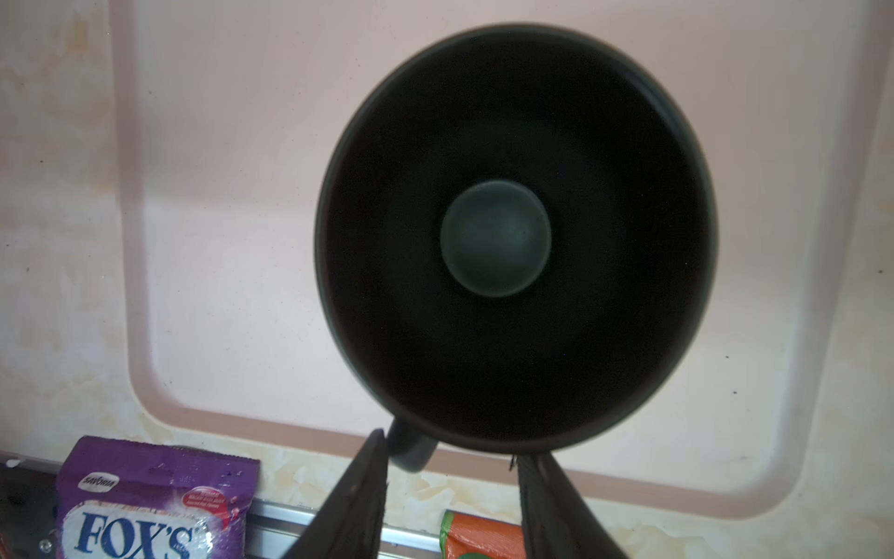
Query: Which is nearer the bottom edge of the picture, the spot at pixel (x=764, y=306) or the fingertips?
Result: The fingertips.
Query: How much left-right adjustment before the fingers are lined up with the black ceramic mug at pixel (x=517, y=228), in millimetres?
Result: 32 mm to the right.
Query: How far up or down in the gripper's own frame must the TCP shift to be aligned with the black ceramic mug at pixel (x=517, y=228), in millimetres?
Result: 37 mm up.
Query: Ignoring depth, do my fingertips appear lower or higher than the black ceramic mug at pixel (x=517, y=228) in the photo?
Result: Lower.
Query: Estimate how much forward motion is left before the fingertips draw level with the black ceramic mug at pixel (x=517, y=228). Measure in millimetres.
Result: About 84 mm.
